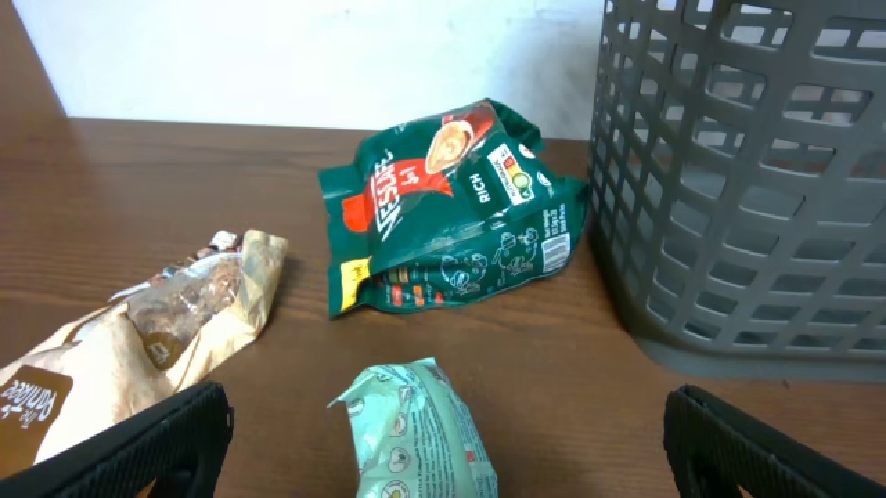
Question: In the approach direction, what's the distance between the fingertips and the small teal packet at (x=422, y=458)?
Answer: approx. 6.9 centimetres

